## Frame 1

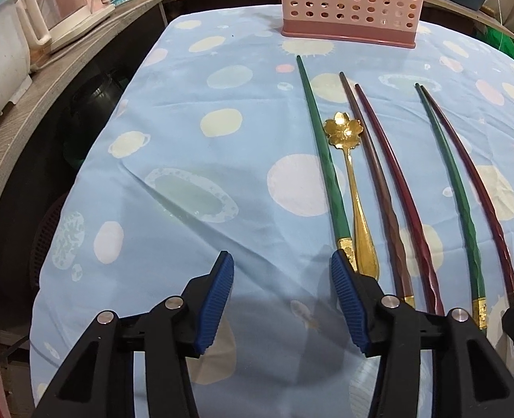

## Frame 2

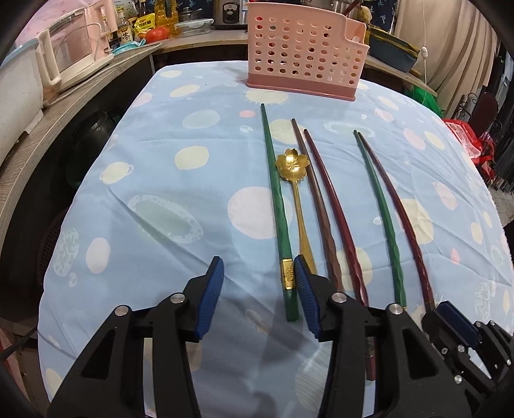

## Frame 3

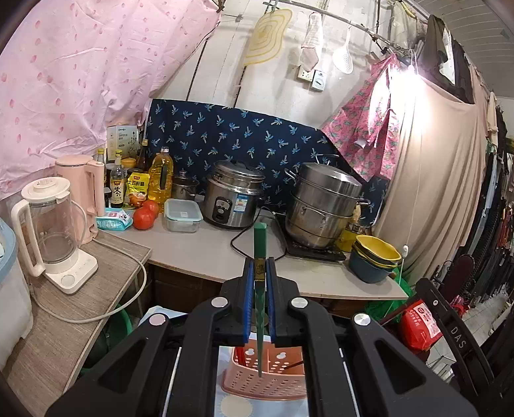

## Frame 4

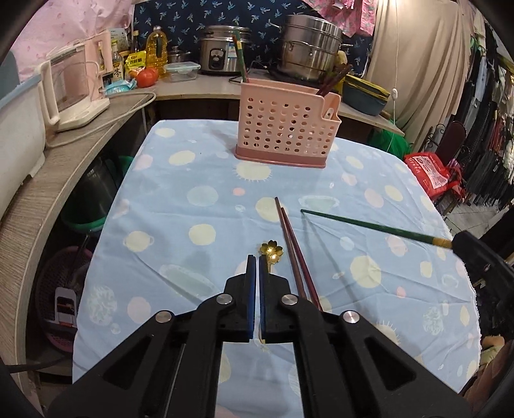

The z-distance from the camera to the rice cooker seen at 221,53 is 664 millimetres.
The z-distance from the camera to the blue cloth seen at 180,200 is 282 millimetres.
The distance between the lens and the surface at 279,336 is 61 millimetres.
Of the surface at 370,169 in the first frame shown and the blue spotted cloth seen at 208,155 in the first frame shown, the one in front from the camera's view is the surface at 370,169 in the first frame shown.
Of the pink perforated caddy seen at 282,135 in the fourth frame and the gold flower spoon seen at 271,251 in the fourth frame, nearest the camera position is the gold flower spoon.
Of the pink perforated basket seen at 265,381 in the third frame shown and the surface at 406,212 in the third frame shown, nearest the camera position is the pink perforated basket seen at 265,381 in the third frame shown.
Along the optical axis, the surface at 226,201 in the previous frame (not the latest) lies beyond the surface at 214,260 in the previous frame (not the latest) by 160 millimetres.
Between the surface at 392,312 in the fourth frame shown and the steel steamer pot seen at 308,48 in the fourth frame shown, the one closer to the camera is the surface at 392,312 in the fourth frame shown.
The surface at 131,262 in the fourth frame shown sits 202 millimetres from the camera.
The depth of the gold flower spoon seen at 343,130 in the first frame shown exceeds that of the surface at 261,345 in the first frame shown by 46 millimetres.
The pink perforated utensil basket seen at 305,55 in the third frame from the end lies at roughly 219 millimetres from the camera.
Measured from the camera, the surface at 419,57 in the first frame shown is 212 millimetres away.
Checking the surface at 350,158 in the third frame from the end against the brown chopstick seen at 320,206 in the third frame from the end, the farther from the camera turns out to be the surface at 350,158 in the third frame from the end.
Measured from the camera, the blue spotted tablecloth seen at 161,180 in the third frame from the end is 164 millimetres away.
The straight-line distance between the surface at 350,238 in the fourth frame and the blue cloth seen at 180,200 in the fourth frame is 263 millimetres.
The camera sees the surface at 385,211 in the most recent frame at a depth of 325 millimetres.
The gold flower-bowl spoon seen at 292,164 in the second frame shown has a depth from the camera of 163 millimetres.
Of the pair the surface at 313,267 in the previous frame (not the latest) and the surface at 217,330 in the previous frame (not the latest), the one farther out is the surface at 313,267 in the previous frame (not the latest).
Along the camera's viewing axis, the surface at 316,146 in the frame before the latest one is 1038 millimetres out.
